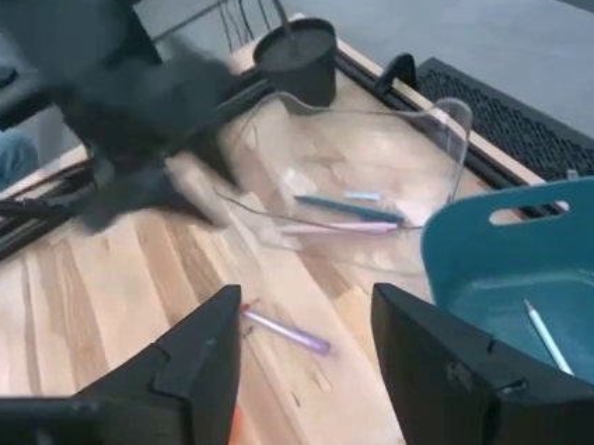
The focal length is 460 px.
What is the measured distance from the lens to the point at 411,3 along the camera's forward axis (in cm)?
235.4

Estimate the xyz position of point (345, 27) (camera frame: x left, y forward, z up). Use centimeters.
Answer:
(-24.8, 239.4, 102.1)

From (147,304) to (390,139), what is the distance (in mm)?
385

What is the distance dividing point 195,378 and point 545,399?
4.5 cm

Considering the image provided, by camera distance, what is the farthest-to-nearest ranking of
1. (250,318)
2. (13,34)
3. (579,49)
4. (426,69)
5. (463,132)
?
(579,49) > (426,69) > (463,132) > (250,318) > (13,34)

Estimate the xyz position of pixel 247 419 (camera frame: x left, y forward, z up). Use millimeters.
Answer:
(50, 450, -196)

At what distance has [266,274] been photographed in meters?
0.545

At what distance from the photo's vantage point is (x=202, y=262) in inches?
22.99

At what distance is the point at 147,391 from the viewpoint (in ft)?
0.191

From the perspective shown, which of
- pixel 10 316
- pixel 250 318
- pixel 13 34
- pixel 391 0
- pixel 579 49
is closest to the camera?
pixel 13 34

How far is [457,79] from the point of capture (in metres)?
1.057

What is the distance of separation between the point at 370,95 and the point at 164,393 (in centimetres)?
67.0

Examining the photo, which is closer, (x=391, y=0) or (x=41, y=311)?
(x=41, y=311)

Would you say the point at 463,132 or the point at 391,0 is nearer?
the point at 463,132

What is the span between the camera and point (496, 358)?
0.227 ft

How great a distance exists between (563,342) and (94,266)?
1.869 feet

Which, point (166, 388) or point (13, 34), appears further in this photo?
point (13, 34)

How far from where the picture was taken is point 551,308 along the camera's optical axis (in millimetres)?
434

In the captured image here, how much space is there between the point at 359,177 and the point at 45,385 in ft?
1.551

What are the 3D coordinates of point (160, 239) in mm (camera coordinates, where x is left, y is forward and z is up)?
(193, 629, -25)

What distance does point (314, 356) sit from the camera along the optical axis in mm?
471

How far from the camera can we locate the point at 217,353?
0.243 ft

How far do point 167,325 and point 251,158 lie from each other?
0.272m
